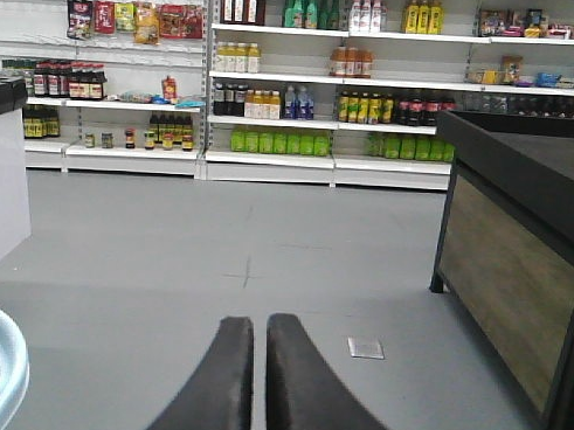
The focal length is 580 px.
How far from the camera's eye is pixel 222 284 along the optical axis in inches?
94.49

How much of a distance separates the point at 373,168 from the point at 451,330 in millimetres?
1920

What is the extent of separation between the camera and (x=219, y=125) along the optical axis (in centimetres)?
410.5

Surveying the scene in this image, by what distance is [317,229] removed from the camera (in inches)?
124.02

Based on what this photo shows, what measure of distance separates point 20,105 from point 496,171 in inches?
56.75

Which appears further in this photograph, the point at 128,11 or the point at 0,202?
the point at 128,11

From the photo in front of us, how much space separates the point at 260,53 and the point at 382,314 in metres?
2.233

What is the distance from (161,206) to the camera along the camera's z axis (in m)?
3.354

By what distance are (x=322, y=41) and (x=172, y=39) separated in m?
1.042

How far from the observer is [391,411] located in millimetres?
1691

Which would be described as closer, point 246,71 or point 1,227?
point 1,227

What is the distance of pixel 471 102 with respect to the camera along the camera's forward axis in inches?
160.43

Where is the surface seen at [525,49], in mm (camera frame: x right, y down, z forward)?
(1622, -1133, 4082)

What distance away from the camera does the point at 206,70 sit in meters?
4.086

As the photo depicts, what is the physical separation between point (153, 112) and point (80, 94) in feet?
1.670

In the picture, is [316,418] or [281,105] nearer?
[316,418]

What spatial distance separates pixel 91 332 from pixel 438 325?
1264mm

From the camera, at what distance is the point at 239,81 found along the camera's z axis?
4013mm

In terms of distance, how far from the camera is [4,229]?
1.701m

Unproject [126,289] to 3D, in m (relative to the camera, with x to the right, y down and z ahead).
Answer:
(-0.645, 0.299, 2.296)

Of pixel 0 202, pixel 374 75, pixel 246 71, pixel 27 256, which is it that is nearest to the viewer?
pixel 0 202

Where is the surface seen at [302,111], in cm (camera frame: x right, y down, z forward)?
(9.9, -71.0, 397.4)

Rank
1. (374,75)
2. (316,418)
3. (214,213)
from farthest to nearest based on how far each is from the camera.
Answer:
(374,75), (214,213), (316,418)
